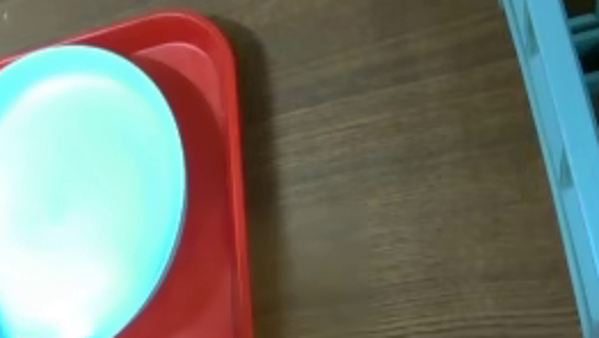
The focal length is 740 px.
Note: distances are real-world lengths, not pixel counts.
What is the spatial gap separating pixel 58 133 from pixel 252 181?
12.9 centimetres

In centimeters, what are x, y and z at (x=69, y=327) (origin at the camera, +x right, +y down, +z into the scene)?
(-12.5, 8.6, 38.8)

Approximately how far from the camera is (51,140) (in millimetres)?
426

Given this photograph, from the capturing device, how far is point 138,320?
376 millimetres

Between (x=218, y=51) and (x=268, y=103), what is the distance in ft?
0.13

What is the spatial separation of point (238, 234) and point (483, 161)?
0.12 metres

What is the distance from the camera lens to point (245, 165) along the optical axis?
0.38m

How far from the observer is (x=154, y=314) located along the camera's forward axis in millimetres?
375

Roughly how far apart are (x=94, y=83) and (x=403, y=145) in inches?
7.20

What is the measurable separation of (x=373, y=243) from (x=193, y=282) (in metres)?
0.09

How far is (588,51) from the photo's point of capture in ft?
1.07

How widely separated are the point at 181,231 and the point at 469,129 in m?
0.14

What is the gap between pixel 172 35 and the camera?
0.41 metres

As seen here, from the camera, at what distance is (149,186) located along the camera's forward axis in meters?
0.39

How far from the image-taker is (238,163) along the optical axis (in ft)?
1.20

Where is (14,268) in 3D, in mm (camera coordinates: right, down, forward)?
(-165, 58, 412)

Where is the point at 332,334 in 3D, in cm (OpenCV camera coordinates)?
(1.4, 7.6, 34.4)

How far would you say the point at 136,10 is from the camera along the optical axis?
0.44 m
